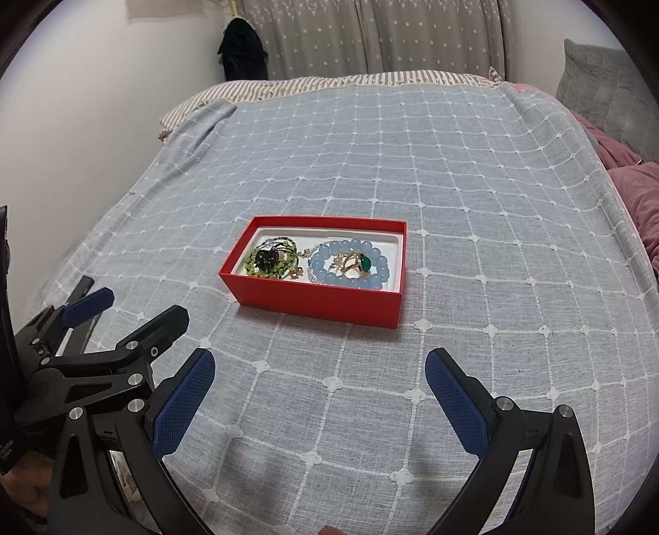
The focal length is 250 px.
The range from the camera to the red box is 0.223 m.
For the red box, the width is 0.111 m.
